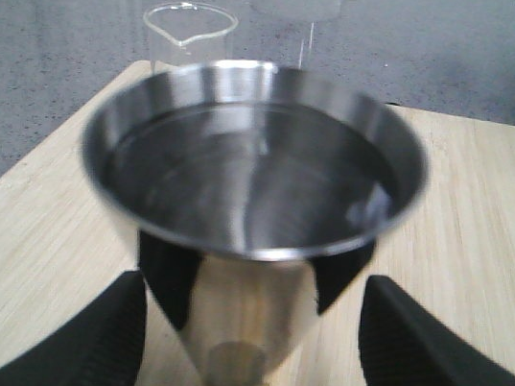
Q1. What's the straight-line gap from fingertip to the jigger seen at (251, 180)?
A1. about 4.2cm

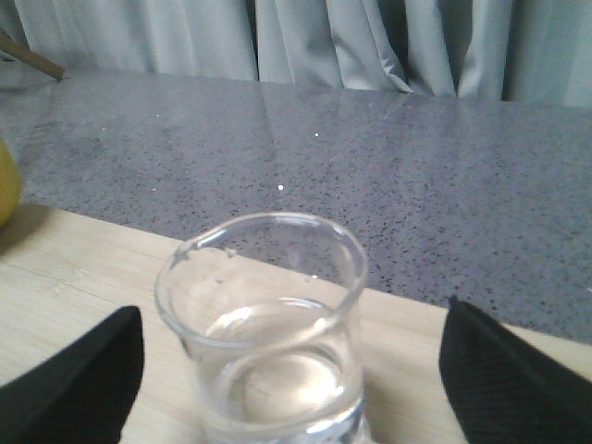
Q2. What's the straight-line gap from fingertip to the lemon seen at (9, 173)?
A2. about 21.0cm

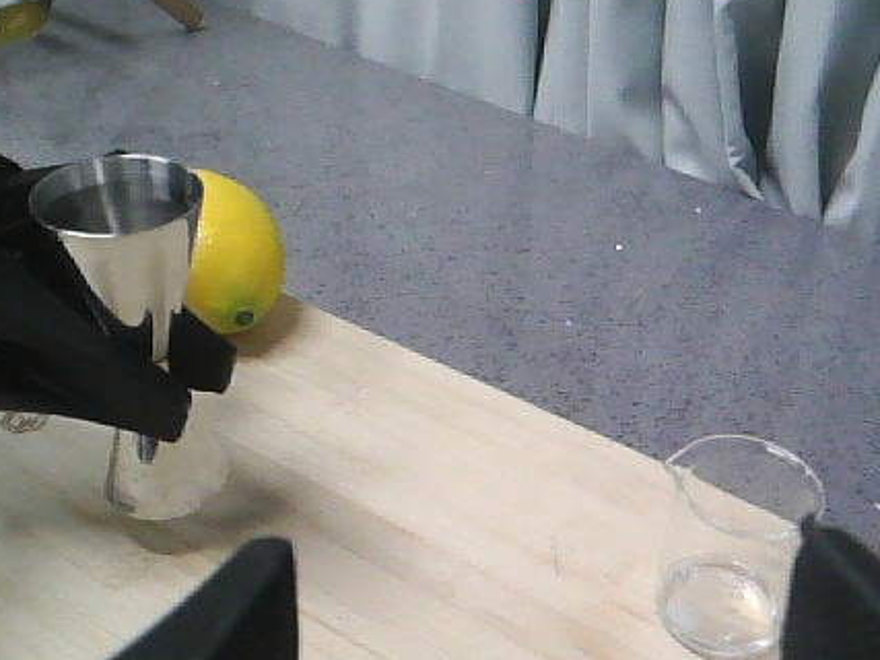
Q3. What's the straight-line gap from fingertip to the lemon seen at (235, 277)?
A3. about 35.3cm

